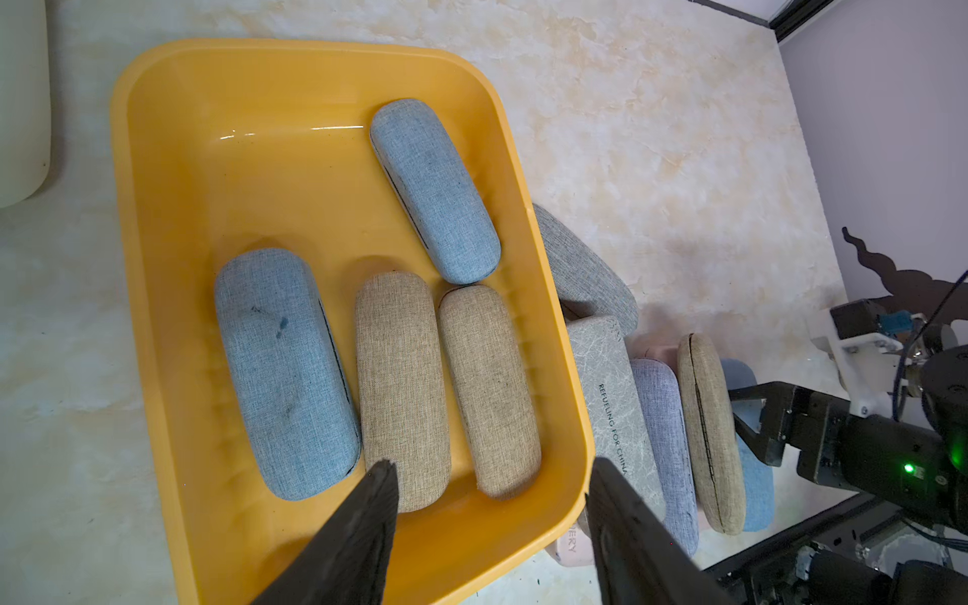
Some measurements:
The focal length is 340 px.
To face the angled blue case at (434, 191) head-on, the hand should translate 1.6 in left and 1.3 in up.
The yellow tray at (158, 315) lies ahead of the gripper tips, along the gripper axis, by 3.7 in.
The lateral move that lines the hand up with the large blue case at (284, 371) is 5.1 in left.
